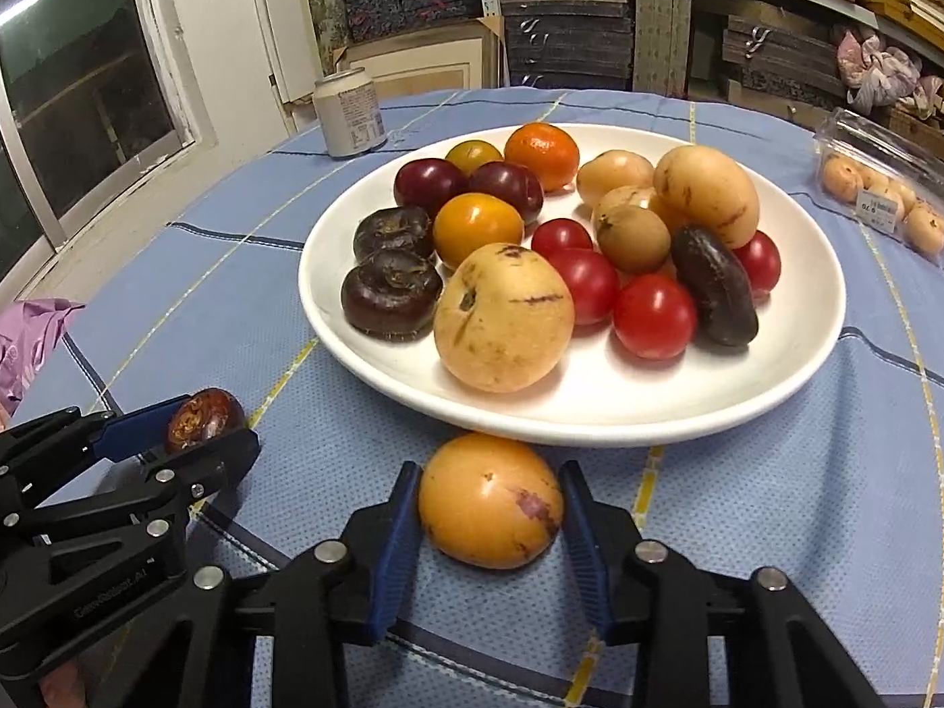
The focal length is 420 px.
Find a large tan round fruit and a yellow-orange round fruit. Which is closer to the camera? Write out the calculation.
Large tan round fruit: at (504, 312), depth ≈ 11.5 cm
Yellow-orange round fruit: at (470, 221), depth ≈ 16.4 cm
Depths: 11.5 < 16.4
Closer: large tan round fruit
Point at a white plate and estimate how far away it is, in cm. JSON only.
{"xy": [602, 397], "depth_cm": 13.8}
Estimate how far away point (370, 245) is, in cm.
17.9
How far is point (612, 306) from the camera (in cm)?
14.5
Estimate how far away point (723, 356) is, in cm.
14.0
